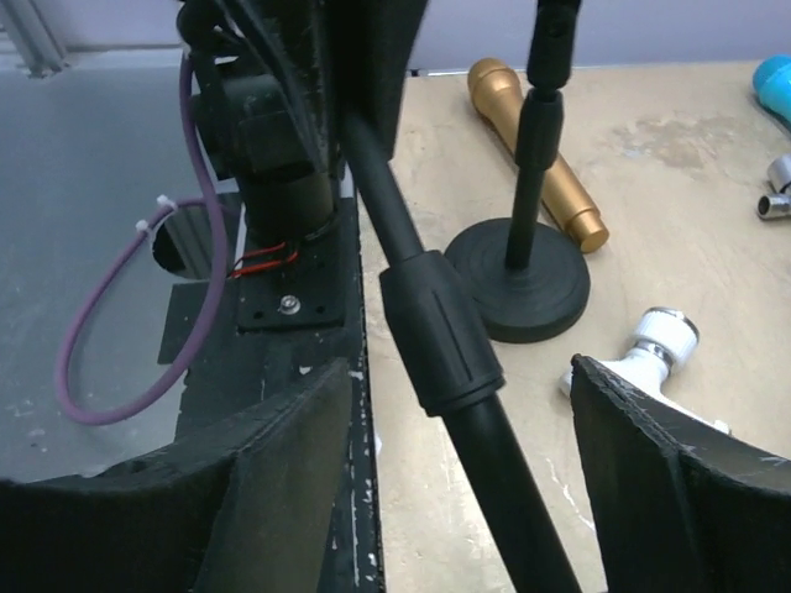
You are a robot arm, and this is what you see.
Is advancing the gripper 100 millimetres too little to take its fingertips up to the thin black stand located at (x=518, y=262)? Return a boolean. Answer: True
quick one: in the image, would the gold cylinder located at (x=496, y=95) go down or up to get to the thin black stand located at (x=518, y=262)? Answer: down
Should the thin black stand located at (x=518, y=262) be moved right or left so that it lands in the horizontal middle of the photo? Answer: left
left or right: which way must the gold cylinder located at (x=496, y=95) be moved to line up with the gripper? Answer: left
Is it true that advancing the gripper 600 millimetres would make its fingertips overshoot the gold cylinder located at (x=496, y=95)? Return a boolean. Answer: True
